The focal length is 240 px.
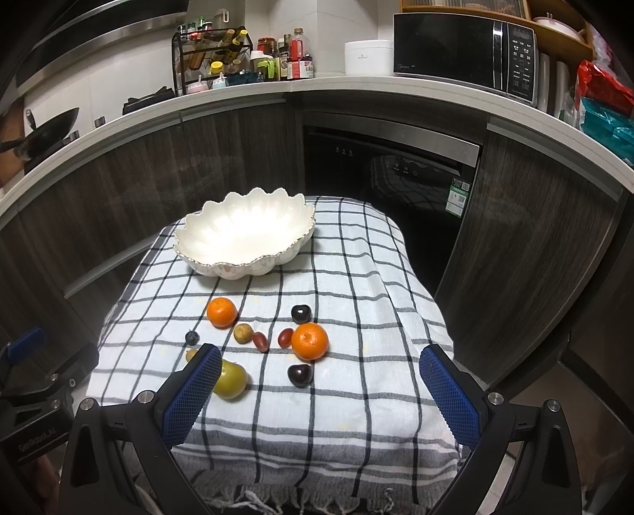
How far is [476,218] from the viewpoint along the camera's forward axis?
450 mm

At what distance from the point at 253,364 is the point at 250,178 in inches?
26.59

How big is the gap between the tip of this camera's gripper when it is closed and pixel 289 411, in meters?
0.17

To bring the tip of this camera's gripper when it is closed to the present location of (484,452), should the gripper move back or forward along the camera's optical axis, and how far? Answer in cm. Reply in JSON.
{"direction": "back", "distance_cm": 8.8}

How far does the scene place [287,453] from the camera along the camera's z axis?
21.0 cm

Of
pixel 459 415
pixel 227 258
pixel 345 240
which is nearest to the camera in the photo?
pixel 459 415

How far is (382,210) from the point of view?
0.68m

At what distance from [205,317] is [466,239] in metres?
0.56

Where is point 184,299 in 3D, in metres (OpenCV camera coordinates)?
(-0.236, 0.046, 0.378)

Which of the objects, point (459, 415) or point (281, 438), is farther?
point (281, 438)

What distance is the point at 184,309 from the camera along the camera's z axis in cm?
36.1

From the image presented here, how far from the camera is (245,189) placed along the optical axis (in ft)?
2.58

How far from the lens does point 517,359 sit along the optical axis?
18.60 inches

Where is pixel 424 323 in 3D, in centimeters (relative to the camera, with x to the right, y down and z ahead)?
(14.4, 7.0, 31.3)

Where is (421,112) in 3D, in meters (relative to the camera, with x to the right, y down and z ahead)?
(0.225, -0.356, 0.421)

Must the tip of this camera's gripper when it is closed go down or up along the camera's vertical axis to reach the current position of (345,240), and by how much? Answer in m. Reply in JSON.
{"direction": "up", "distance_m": 0.102}

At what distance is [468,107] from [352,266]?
405 mm

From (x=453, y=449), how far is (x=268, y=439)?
213 mm

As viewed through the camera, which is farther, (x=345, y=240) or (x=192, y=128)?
(x=192, y=128)

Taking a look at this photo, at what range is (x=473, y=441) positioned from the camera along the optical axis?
54 mm

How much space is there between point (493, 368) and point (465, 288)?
282 mm

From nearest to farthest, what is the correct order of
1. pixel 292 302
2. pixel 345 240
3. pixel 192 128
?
pixel 292 302 → pixel 345 240 → pixel 192 128

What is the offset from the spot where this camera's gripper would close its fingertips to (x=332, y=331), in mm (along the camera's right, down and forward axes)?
(15, 44, 200)

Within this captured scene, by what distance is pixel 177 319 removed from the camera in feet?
1.13

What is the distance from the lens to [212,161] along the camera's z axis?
25.61 inches

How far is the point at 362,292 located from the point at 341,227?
19.8cm

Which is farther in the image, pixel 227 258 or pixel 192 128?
pixel 192 128
